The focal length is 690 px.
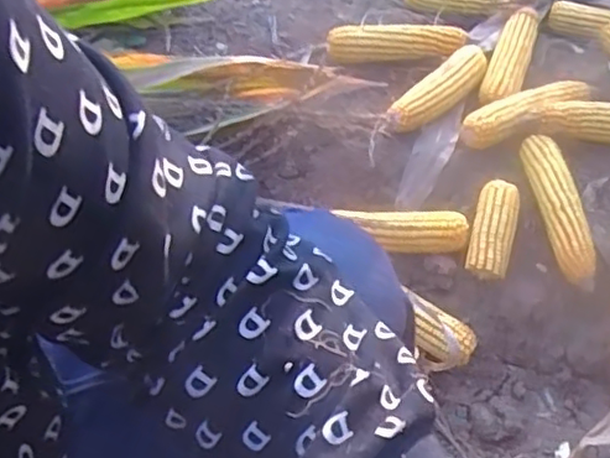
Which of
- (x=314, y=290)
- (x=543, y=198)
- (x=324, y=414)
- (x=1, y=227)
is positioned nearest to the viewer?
(x=1, y=227)

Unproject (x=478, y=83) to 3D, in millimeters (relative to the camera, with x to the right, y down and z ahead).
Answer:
(255, -214, 1010)

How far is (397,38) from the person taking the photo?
106.0 cm

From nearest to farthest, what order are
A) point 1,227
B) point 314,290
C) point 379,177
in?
point 1,227
point 314,290
point 379,177

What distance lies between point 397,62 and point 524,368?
0.501 metres

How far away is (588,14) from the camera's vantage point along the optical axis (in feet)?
3.687

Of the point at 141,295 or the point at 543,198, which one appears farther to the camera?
the point at 543,198

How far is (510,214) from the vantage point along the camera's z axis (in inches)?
34.22

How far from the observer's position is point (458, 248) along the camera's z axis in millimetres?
872

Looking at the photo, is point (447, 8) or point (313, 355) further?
point (447, 8)

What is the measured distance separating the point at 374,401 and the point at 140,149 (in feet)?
0.474

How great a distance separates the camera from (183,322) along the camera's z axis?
30.6cm

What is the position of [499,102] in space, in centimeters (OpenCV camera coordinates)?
(27.2, -17.7, 95.7)

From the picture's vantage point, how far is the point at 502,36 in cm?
107.4

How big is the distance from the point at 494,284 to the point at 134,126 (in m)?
0.690

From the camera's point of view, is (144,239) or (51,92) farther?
(144,239)

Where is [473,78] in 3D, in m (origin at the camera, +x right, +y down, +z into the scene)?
(0.248, -0.221, 1.011)

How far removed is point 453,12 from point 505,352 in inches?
24.37

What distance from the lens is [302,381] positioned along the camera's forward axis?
0.295 meters

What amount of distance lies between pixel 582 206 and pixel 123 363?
0.682 metres

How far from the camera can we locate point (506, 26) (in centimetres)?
107.4

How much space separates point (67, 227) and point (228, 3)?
100.4 centimetres

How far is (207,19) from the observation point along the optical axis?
1.193 meters
